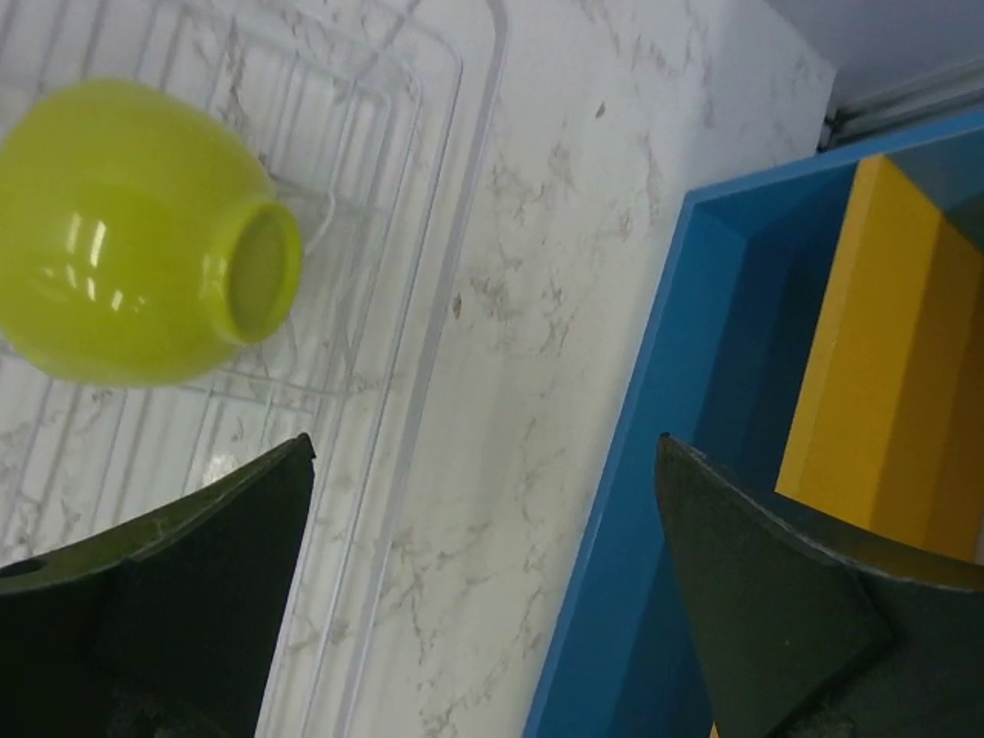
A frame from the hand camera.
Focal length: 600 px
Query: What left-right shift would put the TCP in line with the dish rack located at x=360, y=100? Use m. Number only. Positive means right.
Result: -0.067
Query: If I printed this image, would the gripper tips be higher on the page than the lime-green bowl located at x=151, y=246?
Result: no
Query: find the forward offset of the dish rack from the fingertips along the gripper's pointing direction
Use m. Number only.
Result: 0.246
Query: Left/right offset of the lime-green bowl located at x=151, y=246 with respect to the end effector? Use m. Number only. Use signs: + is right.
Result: -0.099
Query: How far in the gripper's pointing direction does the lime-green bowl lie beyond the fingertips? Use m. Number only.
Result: 0.064
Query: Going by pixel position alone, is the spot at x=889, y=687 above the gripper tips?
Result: no
